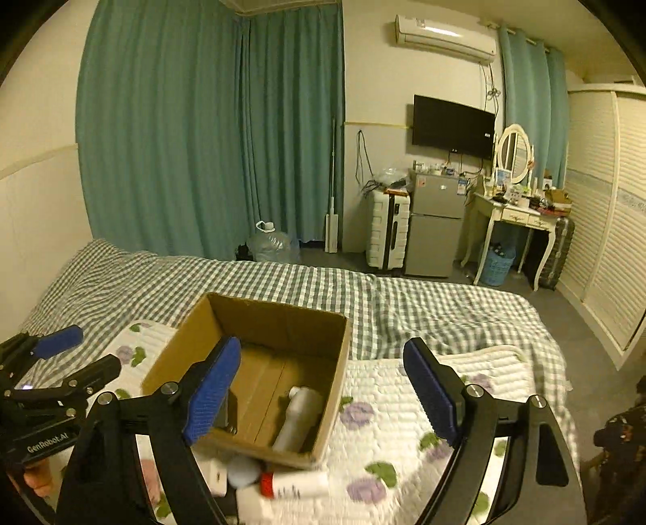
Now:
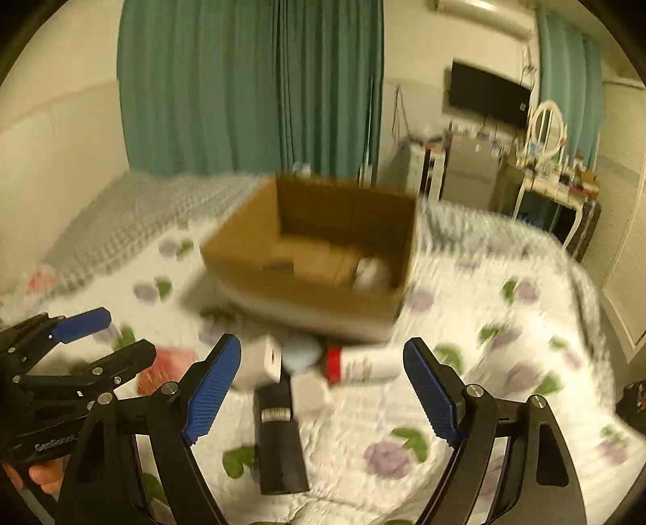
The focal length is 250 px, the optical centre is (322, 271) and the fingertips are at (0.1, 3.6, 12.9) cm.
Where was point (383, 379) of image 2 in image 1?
[314, 496]
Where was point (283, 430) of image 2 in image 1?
out of view
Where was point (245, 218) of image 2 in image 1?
[182, 342]
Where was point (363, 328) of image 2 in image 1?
[292, 462]
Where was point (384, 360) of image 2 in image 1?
[311, 485]
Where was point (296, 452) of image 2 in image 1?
out of view
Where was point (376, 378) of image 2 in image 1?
[307, 496]
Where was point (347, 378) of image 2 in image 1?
[280, 498]
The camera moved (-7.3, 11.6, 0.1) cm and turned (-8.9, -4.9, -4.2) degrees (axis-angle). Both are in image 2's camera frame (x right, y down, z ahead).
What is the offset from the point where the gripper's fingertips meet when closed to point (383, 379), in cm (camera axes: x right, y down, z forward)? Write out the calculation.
Match in image 1: (314, 496)
Lens distortion: too large to triangulate
Depth ≈ 24.0 cm
Right of the camera ≈ 6.5 cm
Down from the camera ≈ 11.3 cm
Offset = (right, down, depth) - fingertips = (6.5, 11.3, 24.0) - (0.1, 3.6, 12.9) = (6.4, 7.7, 11.1) cm
Between the fingers? no
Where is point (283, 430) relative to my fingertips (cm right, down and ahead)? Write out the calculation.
Match in image 1: out of view, so can't triangulate
Depth ≈ 20.1 cm
Right of the camera ≈ -3.8 cm
Down from the camera ≈ 15.2 cm
Offset = (right, down, depth) - fingertips = (-3.8, 15.2, 20.1) - (0.1, 3.6, 12.9) = (-3.9, 11.6, 7.2) cm
Between the fingers? no
